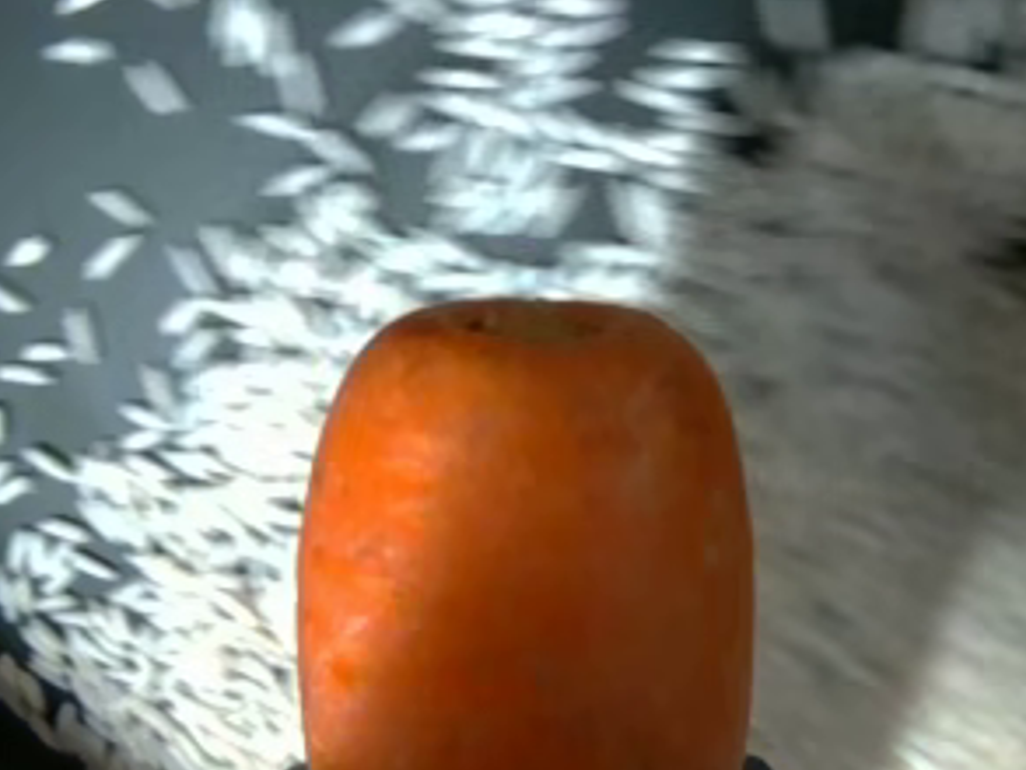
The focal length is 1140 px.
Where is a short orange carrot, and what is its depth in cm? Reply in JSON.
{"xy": [523, 523], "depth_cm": 7.3}
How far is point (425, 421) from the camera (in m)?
0.07
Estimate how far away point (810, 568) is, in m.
0.13
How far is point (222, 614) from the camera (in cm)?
14.3
